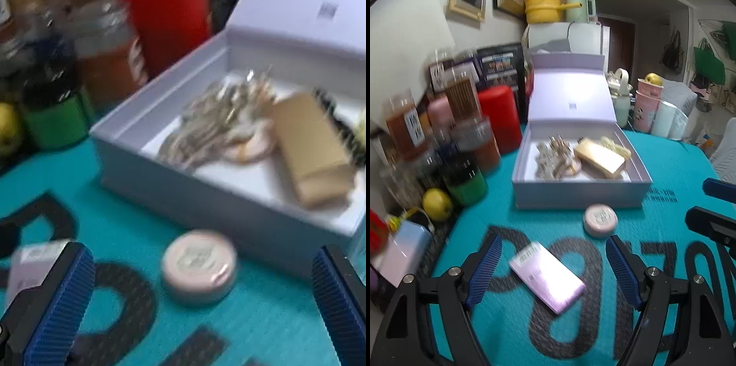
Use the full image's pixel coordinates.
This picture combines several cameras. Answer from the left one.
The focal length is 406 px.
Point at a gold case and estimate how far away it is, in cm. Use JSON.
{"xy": [311, 149], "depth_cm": 29.9}
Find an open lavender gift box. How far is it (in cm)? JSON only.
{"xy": [212, 198], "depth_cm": 27.4}
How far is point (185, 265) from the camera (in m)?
0.256
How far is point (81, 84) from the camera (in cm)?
39.8
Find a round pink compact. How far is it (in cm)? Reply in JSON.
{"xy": [200, 266], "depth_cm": 25.4}
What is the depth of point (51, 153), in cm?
39.8
